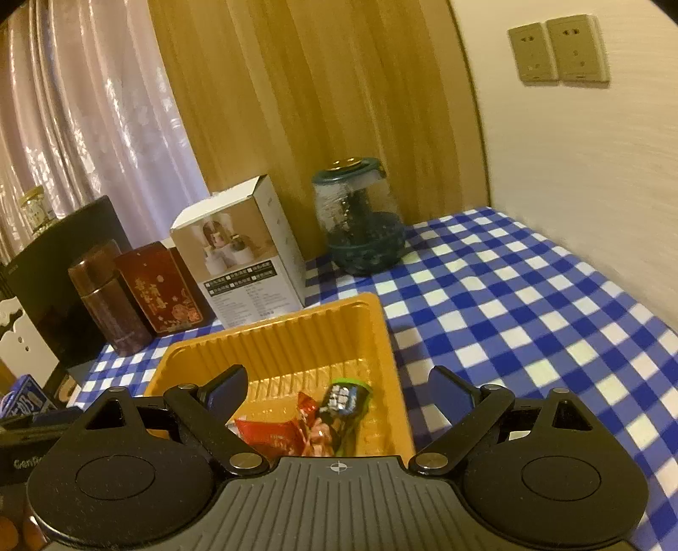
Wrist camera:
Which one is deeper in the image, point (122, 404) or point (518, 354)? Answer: Point (518, 354)
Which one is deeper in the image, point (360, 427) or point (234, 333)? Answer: Point (234, 333)
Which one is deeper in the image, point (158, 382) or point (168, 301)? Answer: Point (168, 301)
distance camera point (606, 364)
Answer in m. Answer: 0.225 m
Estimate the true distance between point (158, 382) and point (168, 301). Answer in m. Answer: 0.197 m
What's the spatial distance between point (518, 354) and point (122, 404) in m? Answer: 0.326 m
